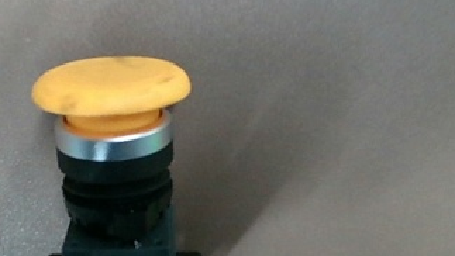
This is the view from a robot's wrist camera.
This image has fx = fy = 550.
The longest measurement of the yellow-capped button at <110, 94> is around 4 centimeters.
